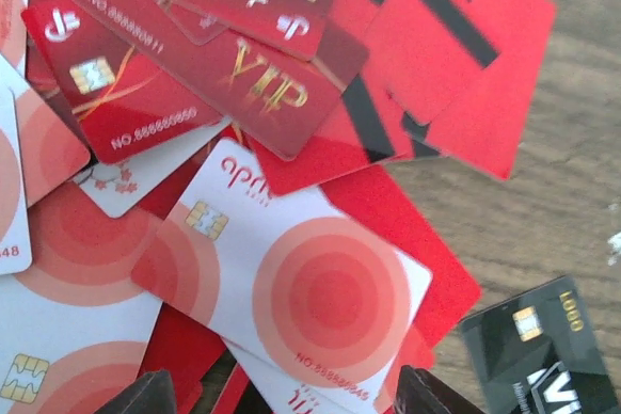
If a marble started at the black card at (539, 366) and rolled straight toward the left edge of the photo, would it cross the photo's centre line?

Yes.

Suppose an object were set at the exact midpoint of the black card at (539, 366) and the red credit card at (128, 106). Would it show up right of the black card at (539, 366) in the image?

No.

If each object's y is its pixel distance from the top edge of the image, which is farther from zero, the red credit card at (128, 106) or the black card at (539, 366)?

The black card.

